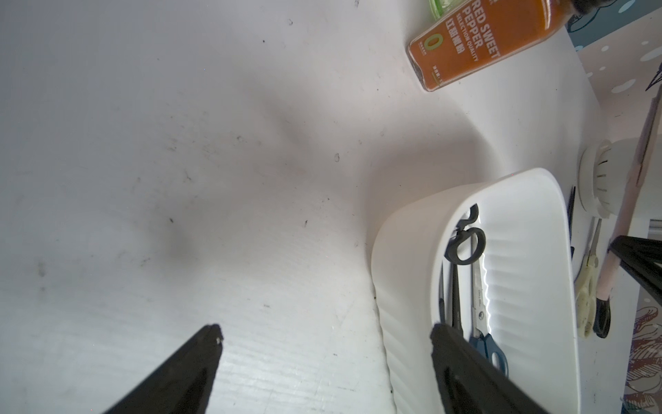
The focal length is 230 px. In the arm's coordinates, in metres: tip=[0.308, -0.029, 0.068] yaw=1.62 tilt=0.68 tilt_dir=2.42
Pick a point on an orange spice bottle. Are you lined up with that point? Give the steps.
Orange spice bottle: pixel (483, 30)
Going straight down, the gripper lands at: (282, 288)
Gap right in the image ≈ 0.111 m
Gap up in the image ≈ 0.151 m
Image right, in the arm's axes = (cos(yaw), sin(yaw)) = (cos(1.62), sin(1.62)) = (-0.049, 0.999)
Image up, in the arm's axes = (-sin(yaw), cos(yaw)) = (-0.999, -0.049)
Move = gap right · image right + gap up · image up = 0.111 · (-0.049, 0.999) + 0.151 · (-0.999, -0.049) = (-0.156, 0.103) m
New position = tip + move = (0.308, -0.029) + (-0.156, 0.103) = (0.152, 0.074) m
Distance to move = √((-0.156)² + 0.103²) = 0.187 m
Lined up (within 0.02 m)? 0.187 ≥ 0.02, so no
